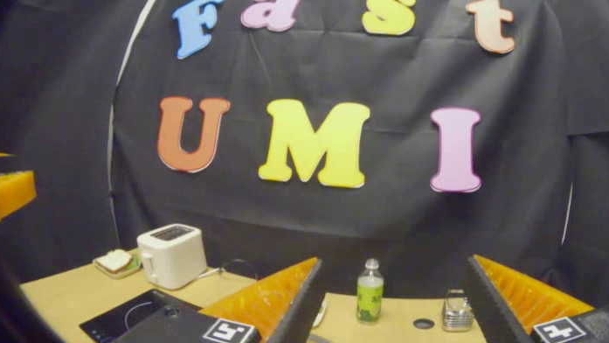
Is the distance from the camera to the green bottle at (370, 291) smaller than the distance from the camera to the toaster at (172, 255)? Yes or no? Yes
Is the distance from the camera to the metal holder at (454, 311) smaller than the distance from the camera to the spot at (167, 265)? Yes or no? Yes
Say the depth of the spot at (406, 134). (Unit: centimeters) 85.6 centimeters
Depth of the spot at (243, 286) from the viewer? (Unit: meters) 0.810 meters
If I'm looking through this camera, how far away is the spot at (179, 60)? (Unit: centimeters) 93.4 centimeters
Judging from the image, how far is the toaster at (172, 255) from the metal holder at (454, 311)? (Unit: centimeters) 74.1 centimeters
